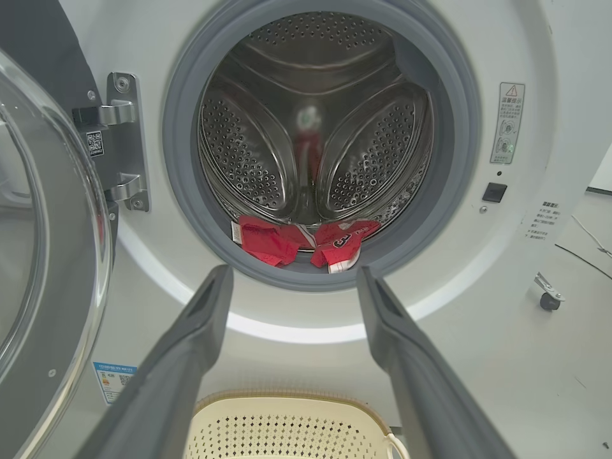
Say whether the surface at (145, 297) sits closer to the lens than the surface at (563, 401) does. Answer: yes
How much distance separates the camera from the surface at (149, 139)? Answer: It's about 32.1 cm away.
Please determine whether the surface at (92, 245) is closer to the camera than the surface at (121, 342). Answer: yes
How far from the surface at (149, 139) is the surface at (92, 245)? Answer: About 16.4 cm.
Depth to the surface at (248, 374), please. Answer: 45.1 cm, roughly.
